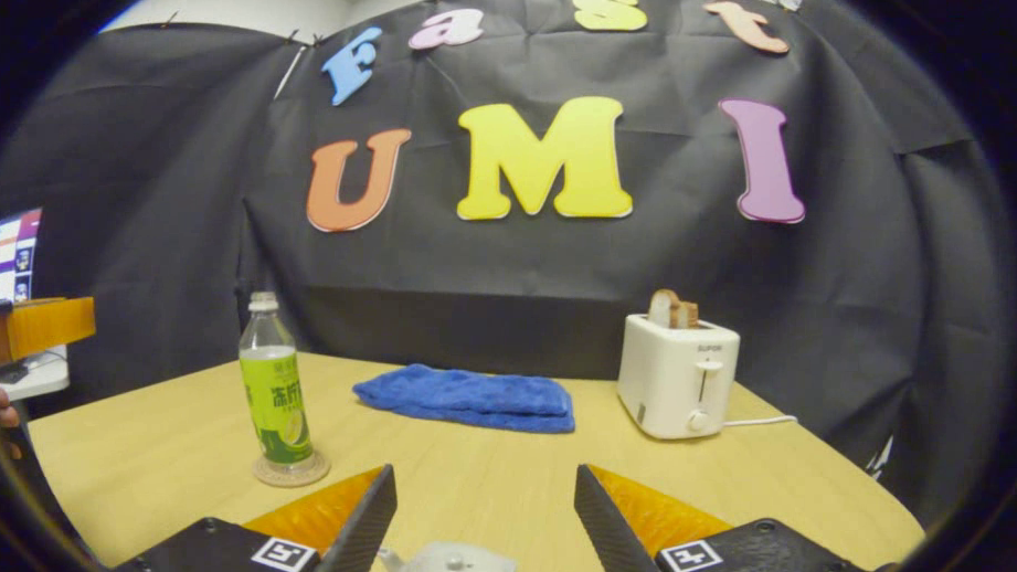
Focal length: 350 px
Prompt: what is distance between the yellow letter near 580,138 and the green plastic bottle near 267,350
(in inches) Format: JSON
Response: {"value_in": 26.0}

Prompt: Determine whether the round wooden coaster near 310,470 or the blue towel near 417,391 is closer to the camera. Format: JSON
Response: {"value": "round wooden coaster"}

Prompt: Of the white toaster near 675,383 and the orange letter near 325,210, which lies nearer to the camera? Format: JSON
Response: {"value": "white toaster"}

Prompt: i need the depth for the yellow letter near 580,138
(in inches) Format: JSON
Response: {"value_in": 23.3}

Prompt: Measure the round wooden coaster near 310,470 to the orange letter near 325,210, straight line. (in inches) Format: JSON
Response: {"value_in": 28.8}

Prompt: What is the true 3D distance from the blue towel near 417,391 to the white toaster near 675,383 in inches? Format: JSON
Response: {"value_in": 15.4}

